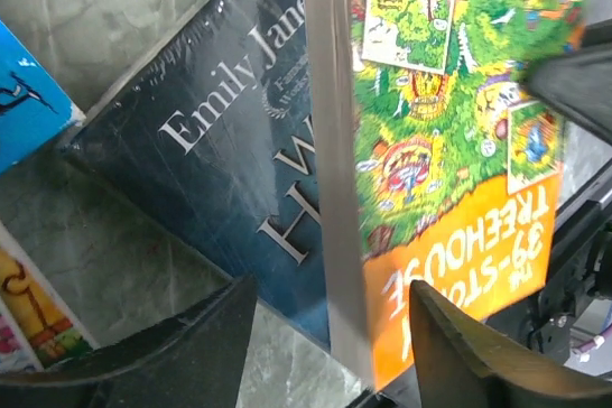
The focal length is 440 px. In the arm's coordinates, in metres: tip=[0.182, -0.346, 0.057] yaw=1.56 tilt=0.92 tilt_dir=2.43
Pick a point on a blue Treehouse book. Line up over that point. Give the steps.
Blue Treehouse book: at (30, 109)
Spot straight below the gripper: (294, 272)
Gap right in the image ≈ -0.077 m
Gap up in the image ≈ 0.056 m
Image right, in the arm's axes = (cos(yaw), sin(yaw)) = (cos(1.56), sin(1.56)) = (0.011, 1.000)
Image up, in the arm's axes = (-sin(yaw), cos(yaw)) = (-1.000, 0.011)
Move = gap right × image right + gap up × image up = -0.077 × (0.011, 1.000) + 0.056 × (-1.000, 0.011) = (-0.057, -0.076) m
Target = tip + move = (0.182, -0.346) + (-0.057, -0.076) = (0.125, -0.422) m
Length of the move = √((-0.057)² + (-0.076)²) = 0.095 m
Already lined up (within 0.02 m)? 0.095 ≥ 0.02, so no
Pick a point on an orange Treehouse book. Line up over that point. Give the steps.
Orange Treehouse book: at (459, 154)
Spot straight below the gripper: (294, 272)
Gap right in the image ≈ 0.052 m
Gap up in the image ≈ 0.045 m
Image right, in the arm's axes = (cos(yaw), sin(yaw)) = (cos(1.56), sin(1.56)) = (0.011, 1.000)
Image up, in the arm's axes = (-sin(yaw), cos(yaw)) = (-1.000, 0.011)
Move = gap right × image right + gap up × image up = 0.052 × (0.011, 1.000) + 0.045 × (-1.000, 0.011) = (-0.044, 0.052) m
Target = tip + move = (0.182, -0.346) + (-0.044, 0.052) = (0.138, -0.294) m
Length of the move = √((-0.044)² + 0.052²) = 0.068 m
Already lined up (within 0.02 m)? 0.068 ≥ 0.02, so no
